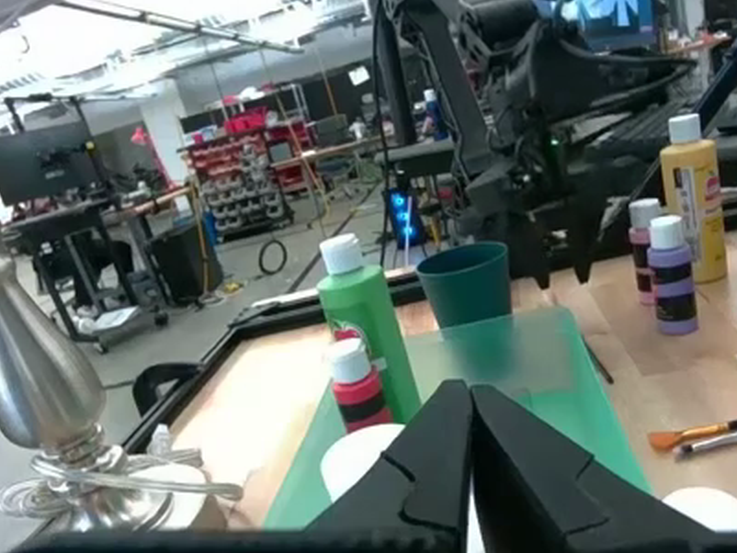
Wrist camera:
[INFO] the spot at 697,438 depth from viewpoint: 0.35 meters
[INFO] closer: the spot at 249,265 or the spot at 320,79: the spot at 249,265
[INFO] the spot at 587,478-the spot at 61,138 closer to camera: the spot at 587,478
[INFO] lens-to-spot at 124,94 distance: 4.50 meters
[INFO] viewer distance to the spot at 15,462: 2.37 meters
